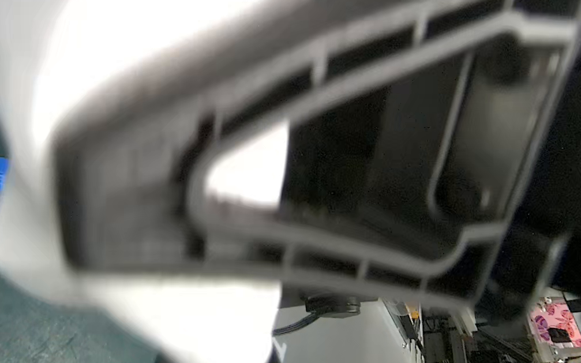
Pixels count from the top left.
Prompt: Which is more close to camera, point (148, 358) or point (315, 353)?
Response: Point (148, 358)

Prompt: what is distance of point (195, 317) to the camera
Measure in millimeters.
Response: About 63 mm

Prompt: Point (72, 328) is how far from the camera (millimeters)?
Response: About 264 mm

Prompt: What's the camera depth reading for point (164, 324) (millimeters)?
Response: About 58 mm

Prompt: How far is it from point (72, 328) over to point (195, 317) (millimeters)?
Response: About 258 mm

